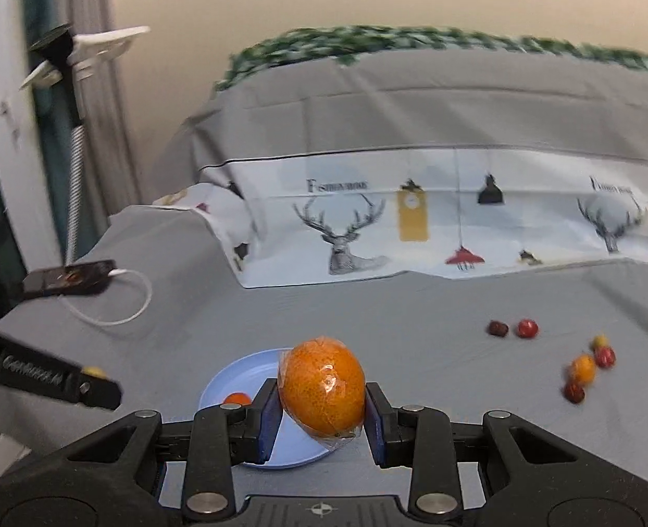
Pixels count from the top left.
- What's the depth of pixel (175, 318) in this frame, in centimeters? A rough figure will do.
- Around 54 centimeters
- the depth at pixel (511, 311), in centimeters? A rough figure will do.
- Around 58 centimeters
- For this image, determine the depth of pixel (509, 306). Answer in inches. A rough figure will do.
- Around 23 inches
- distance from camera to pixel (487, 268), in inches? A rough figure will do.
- Around 28 inches
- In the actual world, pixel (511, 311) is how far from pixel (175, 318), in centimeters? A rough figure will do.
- Around 52 centimeters
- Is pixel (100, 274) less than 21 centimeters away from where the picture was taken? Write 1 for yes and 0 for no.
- 0
